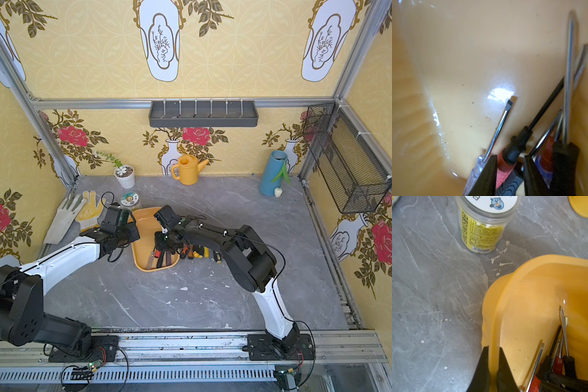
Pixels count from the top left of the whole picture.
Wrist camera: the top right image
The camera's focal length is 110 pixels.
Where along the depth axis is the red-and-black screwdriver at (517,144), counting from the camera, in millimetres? 95 millimetres
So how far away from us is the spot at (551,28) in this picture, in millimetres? 62 millimetres
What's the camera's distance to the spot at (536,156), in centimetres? 9.4 centimetres
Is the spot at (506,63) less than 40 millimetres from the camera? no
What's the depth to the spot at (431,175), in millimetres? 130 millimetres
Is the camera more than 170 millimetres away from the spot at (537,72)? no
